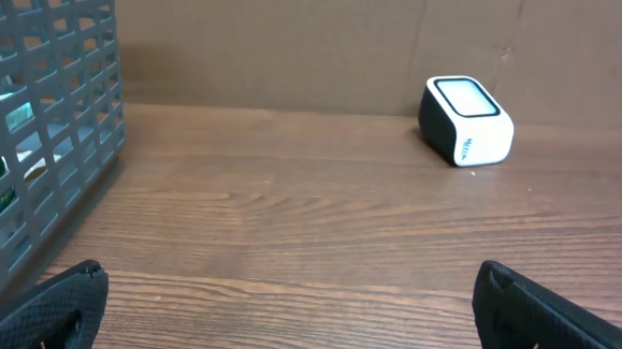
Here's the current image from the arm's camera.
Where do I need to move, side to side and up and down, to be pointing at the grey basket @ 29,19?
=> Left by 6.8 in and up by 2.1 in
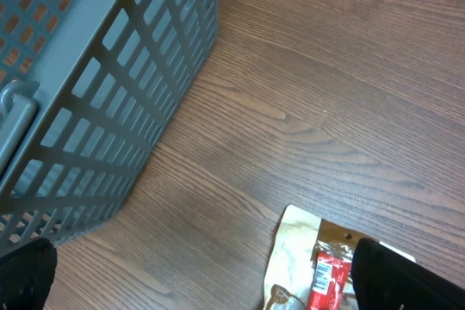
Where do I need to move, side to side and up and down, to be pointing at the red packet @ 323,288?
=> Right by 5.6 in and down by 7.9 in
